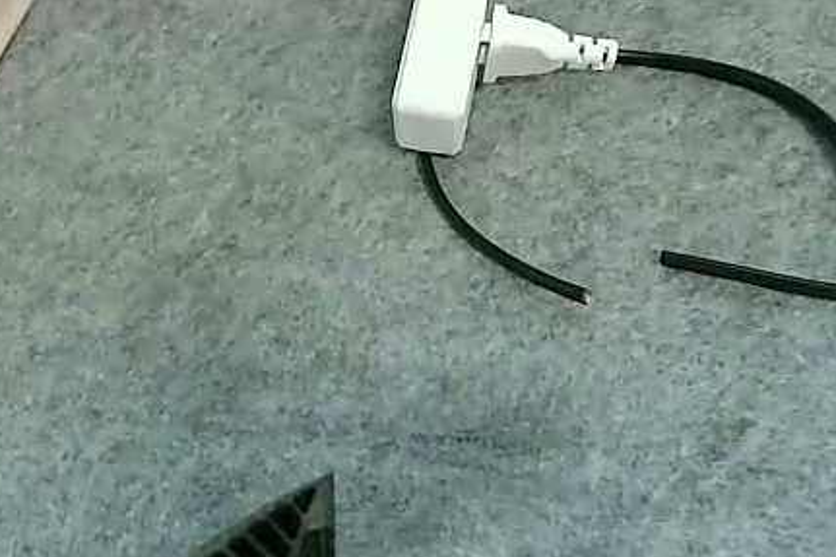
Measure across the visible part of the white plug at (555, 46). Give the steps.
Real size ≈ 3.8 cm
Edges: (489, 43), (617, 49)
Size in pixels = √((617 − 489)² + (49 − 43)²) = 128 px
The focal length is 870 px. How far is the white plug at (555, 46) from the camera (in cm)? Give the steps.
Depth = focal length × real size ÷ size in pixels = 870 × 3.8 ÷ 128 = 25.8 cm
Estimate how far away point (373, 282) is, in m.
0.260
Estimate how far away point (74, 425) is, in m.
0.276
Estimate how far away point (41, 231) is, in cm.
31.8
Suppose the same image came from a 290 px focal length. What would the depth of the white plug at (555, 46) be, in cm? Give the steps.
Depth = focal length × real size ÷ size in pixels = 290 × 3.8 ÷ 128 = 8.6 cm
